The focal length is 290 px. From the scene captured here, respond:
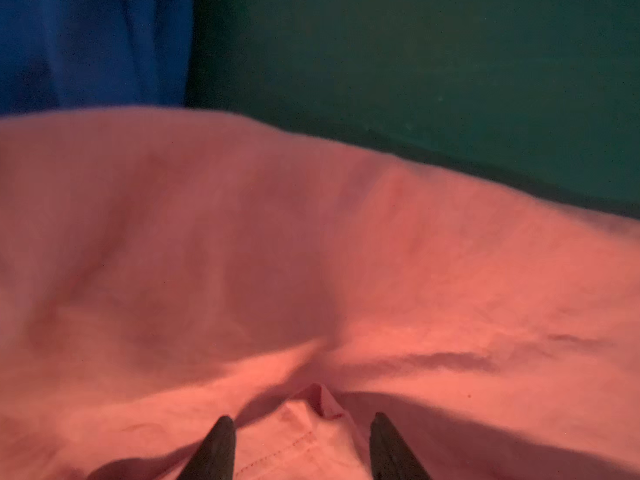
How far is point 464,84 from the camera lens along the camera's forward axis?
108 millimetres

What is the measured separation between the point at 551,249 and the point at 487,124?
0.171ft

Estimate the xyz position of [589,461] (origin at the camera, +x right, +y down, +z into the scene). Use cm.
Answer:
(12.3, 9.5, 13.8)

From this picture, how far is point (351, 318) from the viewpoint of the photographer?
115 millimetres

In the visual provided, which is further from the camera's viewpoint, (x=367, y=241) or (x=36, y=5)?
(x=367, y=241)

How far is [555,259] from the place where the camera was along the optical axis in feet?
0.39

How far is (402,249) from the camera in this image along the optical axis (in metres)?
0.12

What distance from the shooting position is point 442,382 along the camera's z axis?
130 millimetres

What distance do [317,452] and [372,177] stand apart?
0.363 feet

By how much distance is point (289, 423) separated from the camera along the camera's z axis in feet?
0.40

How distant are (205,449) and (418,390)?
9.4 centimetres

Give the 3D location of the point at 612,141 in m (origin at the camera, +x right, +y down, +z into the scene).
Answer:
(0.104, -0.033, 0.113)

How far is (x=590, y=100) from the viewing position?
111 millimetres

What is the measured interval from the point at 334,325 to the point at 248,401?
4.9 centimetres

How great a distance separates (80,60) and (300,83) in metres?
0.07

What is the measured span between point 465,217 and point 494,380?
0.228 feet

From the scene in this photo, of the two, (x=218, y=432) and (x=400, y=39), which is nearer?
(x=218, y=432)

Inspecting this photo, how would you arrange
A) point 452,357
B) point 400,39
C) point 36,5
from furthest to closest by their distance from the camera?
point 452,357
point 400,39
point 36,5

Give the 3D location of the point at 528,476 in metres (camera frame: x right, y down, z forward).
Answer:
(0.098, 0.104, 0.140)

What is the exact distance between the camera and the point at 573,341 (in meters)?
0.13

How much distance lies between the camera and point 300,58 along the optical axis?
0.10 m

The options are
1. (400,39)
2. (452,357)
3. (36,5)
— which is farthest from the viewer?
(452,357)

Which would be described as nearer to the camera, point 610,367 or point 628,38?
point 628,38
